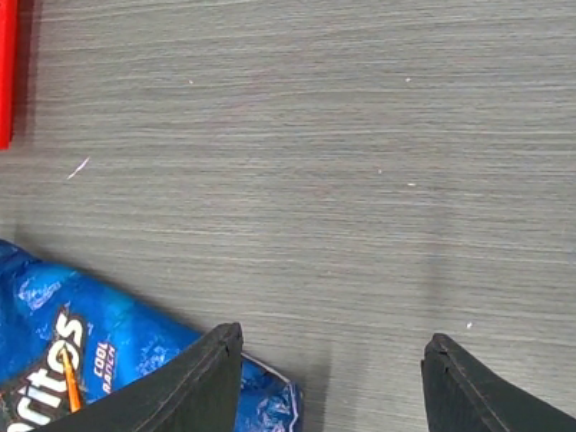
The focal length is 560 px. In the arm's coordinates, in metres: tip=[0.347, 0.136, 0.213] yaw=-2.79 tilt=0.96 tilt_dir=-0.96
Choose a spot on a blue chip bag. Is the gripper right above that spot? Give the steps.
Blue chip bag: at (53, 339)
Where the gripper would land: (446, 320)
Error right in the picture ≈ -0.273 m
Error up in the picture ≈ -0.018 m
Picture right, in the arm's axes = (cos(yaw), sin(yaw)) = (cos(-2.79), sin(-2.79)) = (-0.939, -0.344)
Picture up, in the arm's axes = (-sin(yaw), cos(yaw)) = (0.344, -0.939)
Move = error right × picture right + error up × picture up = -0.273 × (-0.939, -0.344) + (-0.018) × (0.344, -0.939) = (0.250, 0.111) m
New position = tip + move = (0.347, 0.136) + (0.250, 0.111) = (0.597, 0.247) m
Length of the move = √(0.250² + 0.111²) = 0.274 m
Lined up (within 0.02 m)? 0.274 ≥ 0.02, so no
